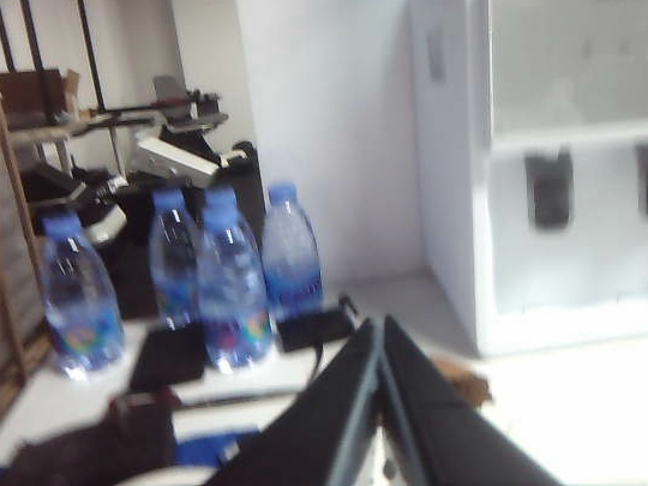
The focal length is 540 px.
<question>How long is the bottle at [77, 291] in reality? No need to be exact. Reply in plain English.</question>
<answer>Judging from the image, the bottle at [77, 291] is about 17 centimeters long.</answer>
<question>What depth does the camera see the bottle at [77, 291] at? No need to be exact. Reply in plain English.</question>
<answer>From where the picture was taken, the bottle at [77, 291] is about 58 centimeters away.</answer>
